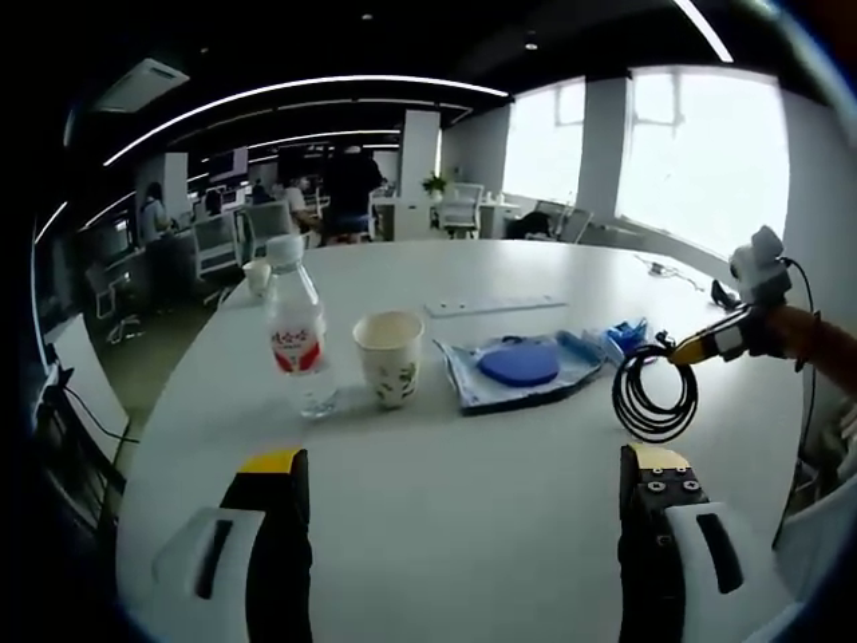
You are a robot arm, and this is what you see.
1. What's the length of the vector from the paper cup near (x=390, y=355) to the blue packet near (x=623, y=335)?
A: 35.6 centimeters B: 64.3 centimeters
A
2. Farther one, the blue packet or the paper cup?
A: the paper cup B: the blue packet
B
3. What's the actual width across the paper cup?
A: 9.4 centimeters B: 5.6 centimeters C: 1.9 centimeters D: 3.3 centimeters
B
4. Before I go further, how long is the paper cup?
A: 19.4 centimeters B: 10.1 centimeters
B
5. Estimate depth: the white strip.
A: 52.7 centimeters B: 26.0 centimeters
A
6. how far away is the white strip near (x=496, y=304) from the white round table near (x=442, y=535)
A: 21.4 centimeters B: 41.9 centimeters
B
